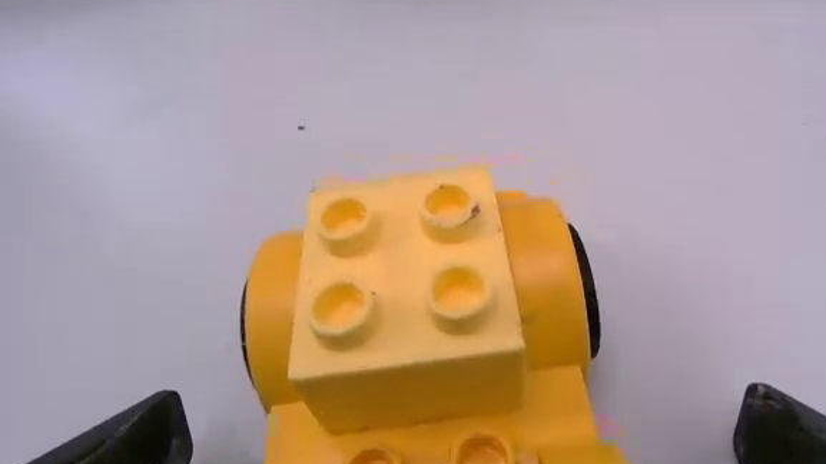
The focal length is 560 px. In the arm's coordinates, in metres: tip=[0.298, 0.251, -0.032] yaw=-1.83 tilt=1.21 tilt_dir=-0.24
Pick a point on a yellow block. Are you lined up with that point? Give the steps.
Yellow block: at (407, 294)
Spot straight below the gripper: (463, 420)
Offset right in the image ≈ -0.005 m
Offset up in the image ≈ 0.006 m
Image right, in the arm's axes = (cos(yaw), sin(yaw)) = (cos(-1.83), sin(-1.83)) = (-0.256, -0.967)
Image up, in the arm's axes = (-sin(yaw), cos(yaw)) = (0.967, -0.256)
Move = offset right × image right + offset up × image up = -0.005 × (-0.256, -0.967) + 0.006 × (0.967, -0.256) = (0.007, 0.003) m
Goal = tip + move = (0.298, 0.251) + (0.007, 0.003) = (0.305, 0.254) m
Length of the move = √(0.007² + 0.003²) = 0.008 m
Lined up (within 0.02 m)? 0.008 < 0.02, so yes
